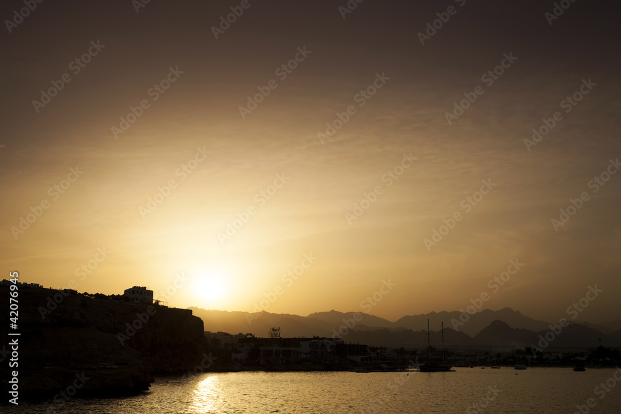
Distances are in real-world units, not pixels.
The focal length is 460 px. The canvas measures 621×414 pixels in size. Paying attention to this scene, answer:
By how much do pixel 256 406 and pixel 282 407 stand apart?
4.10 m

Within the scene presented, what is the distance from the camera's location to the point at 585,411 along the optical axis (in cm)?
7294

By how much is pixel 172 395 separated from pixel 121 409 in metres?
18.1

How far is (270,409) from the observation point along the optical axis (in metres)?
67.9

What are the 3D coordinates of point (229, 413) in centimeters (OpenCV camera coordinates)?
(-1129, 2882, 6350)

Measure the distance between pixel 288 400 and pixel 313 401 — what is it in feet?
15.3

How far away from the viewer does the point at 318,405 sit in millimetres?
73438

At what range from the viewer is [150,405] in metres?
65.5

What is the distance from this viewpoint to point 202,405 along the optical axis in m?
70.1

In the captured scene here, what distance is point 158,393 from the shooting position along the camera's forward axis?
7975 centimetres

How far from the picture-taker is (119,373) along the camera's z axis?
76000mm

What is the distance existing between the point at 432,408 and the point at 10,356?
226ft

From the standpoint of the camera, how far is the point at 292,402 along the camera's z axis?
75750mm

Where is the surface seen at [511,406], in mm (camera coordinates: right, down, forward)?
(33646, 33490, 76312)

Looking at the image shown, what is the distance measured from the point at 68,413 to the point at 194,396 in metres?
25.3

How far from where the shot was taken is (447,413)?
6812 cm

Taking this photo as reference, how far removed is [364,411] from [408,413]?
6608 mm

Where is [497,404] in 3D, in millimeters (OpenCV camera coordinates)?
(32436, 34211, 78938)
